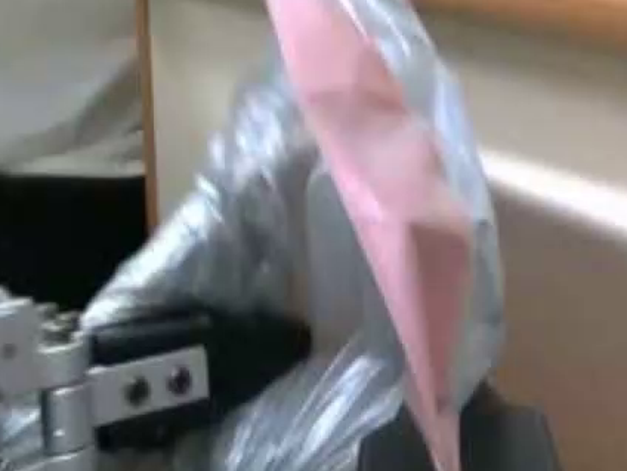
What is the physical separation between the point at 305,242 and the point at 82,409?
52 millimetres

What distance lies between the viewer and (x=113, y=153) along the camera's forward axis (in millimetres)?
555

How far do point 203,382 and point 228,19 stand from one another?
29.6 cm

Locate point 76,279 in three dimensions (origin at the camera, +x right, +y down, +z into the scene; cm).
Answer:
(-17.6, 2.6, 56.2)

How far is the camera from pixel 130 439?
15.2 cm

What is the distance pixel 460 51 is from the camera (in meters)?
0.309

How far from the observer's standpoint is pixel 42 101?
0.520 metres

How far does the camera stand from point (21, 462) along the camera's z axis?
0.136m

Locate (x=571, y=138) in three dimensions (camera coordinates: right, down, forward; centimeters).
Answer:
(10.5, -3.0, 28.1)

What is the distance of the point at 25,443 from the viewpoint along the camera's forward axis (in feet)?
0.456

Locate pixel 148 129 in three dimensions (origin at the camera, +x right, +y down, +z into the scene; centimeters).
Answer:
(-10.9, -5.3, 50.3)

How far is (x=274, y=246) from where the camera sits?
16.2cm

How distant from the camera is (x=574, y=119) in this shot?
279 mm

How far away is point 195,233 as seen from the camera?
6.75 inches

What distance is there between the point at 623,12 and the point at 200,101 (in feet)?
0.914

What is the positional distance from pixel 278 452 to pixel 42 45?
0.428 m
